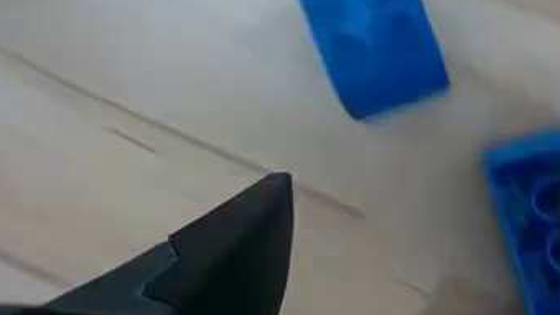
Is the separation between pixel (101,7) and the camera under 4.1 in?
No
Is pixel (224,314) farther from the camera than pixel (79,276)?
No
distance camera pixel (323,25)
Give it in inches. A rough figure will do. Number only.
6
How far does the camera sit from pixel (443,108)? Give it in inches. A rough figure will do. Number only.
6
